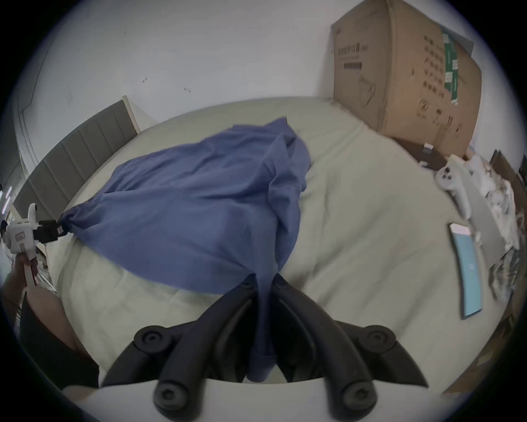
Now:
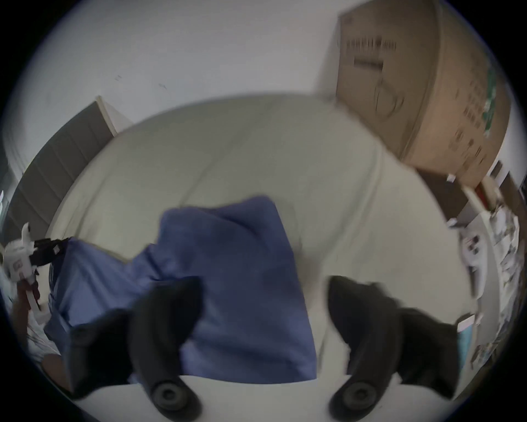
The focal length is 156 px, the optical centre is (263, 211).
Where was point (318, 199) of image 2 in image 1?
[312, 137]
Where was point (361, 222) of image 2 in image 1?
[340, 146]
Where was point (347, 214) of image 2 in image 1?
[330, 143]
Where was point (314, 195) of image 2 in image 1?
[309, 136]
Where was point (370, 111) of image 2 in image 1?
[357, 104]
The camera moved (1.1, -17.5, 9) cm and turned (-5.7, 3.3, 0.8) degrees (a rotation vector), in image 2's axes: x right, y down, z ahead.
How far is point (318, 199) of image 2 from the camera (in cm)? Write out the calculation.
Match in image 1: (312, 137)
Lens distortion: too large to triangulate
Estimated depth ≈ 20.4 cm
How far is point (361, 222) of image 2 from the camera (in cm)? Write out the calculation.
Match in image 1: (340, 146)
Lens distortion: too large to triangulate
Estimated depth ≈ 17.8 cm
